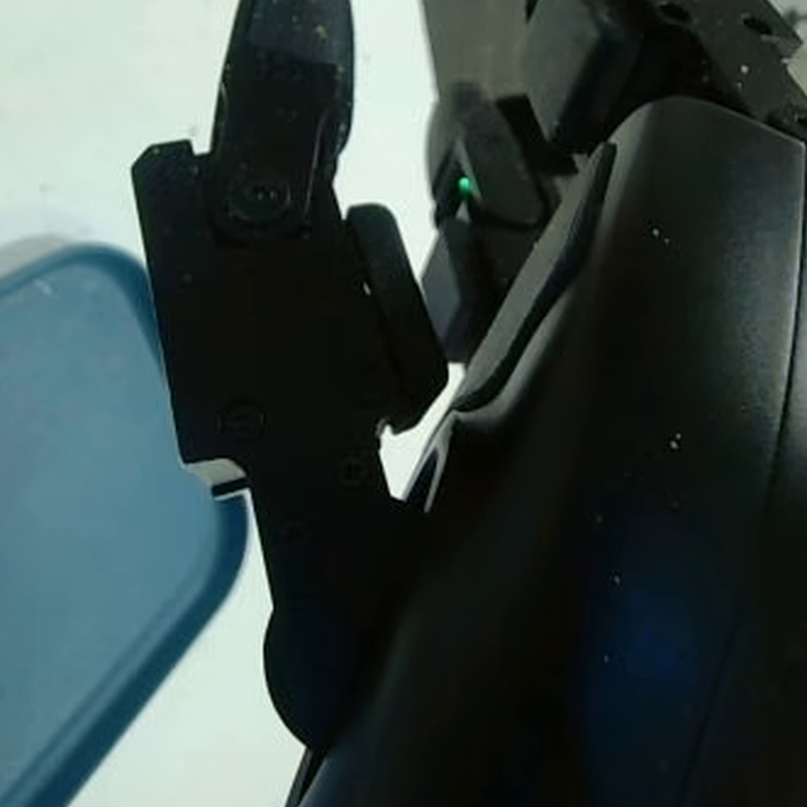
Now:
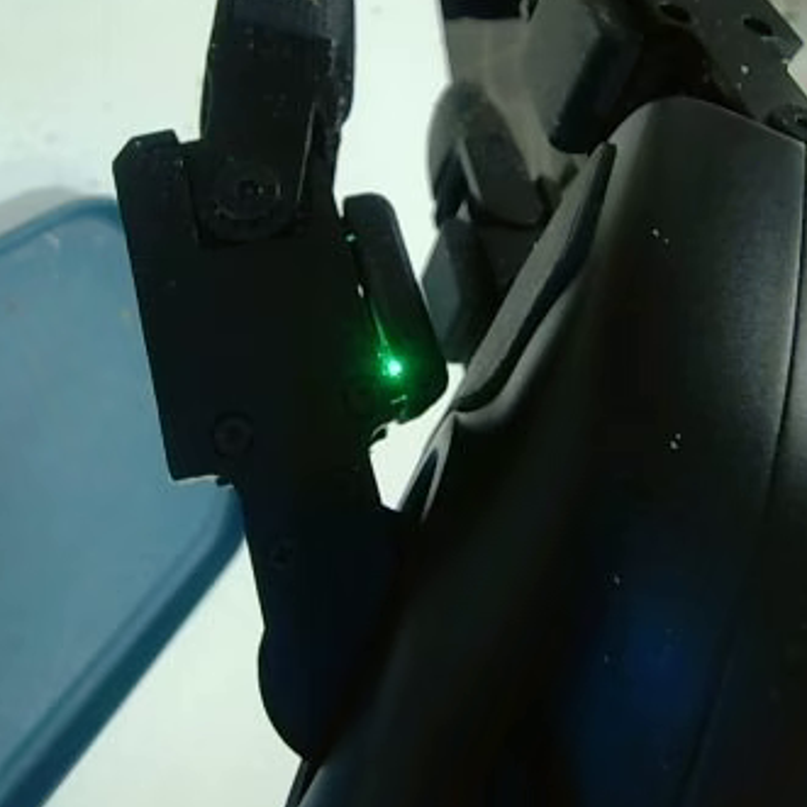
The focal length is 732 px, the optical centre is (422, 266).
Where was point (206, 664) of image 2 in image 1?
[192, 715]
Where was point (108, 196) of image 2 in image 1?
[100, 239]
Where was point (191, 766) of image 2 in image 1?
out of view
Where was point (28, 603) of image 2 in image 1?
[12, 650]
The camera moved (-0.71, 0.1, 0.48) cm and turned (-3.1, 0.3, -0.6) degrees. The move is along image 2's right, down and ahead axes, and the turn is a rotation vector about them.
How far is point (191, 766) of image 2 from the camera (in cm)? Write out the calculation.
Match in image 1: out of view, so can't triangulate
Estimated depth: about 29.5 cm
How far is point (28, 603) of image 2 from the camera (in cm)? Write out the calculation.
Match in image 1: (12, 650)
Lens distortion: small
Corrected for the turn = (12, 650) rotated by (3.1, -0.3, 0.6) degrees = (14, 598)
Parallax in x = 14 - 28 = -14 px
Pixels from centre = 14 - 422 = -408 px
Depth = (focal length * move right - pixels from centre * move ahead) / parallax = (732 * (-0.71) - (-408) * 0.48) / (-14) = (-519.72 - (-195.84)) / (-14) = -323.88 / (-14) = 23.1 cm
